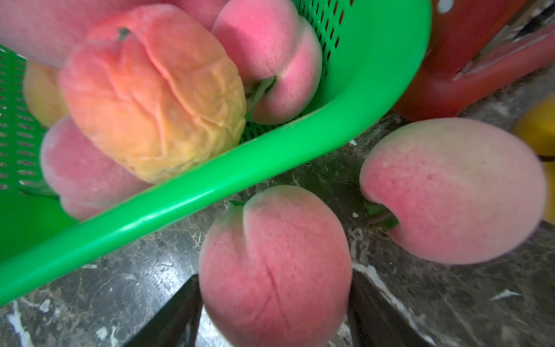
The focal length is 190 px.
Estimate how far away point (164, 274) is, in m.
0.162
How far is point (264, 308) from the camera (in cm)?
6.5
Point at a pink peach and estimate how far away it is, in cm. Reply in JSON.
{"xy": [275, 255], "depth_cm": 7.0}
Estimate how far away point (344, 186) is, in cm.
15.8
